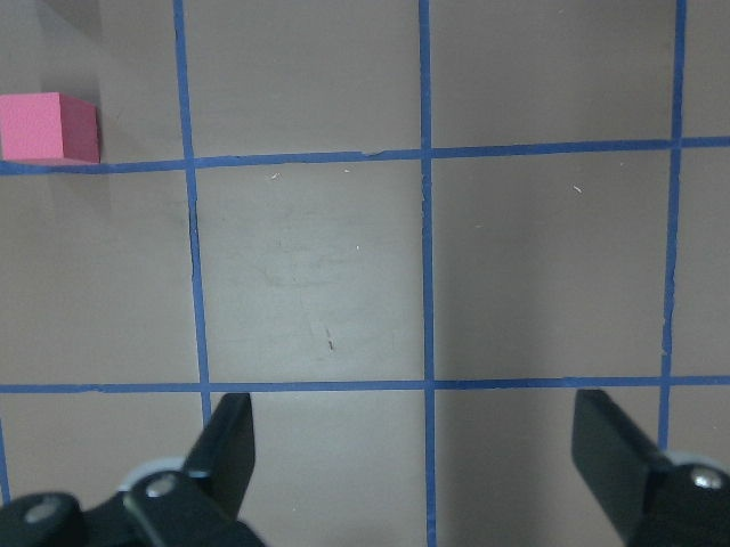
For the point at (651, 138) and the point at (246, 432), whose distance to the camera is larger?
the point at (651, 138)
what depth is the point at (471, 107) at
20.3 inches
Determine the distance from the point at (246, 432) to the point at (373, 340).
16.5 inches
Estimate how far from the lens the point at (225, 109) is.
20.8 inches
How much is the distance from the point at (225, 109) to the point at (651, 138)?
16.4 inches
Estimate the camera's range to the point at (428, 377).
21.8 inches
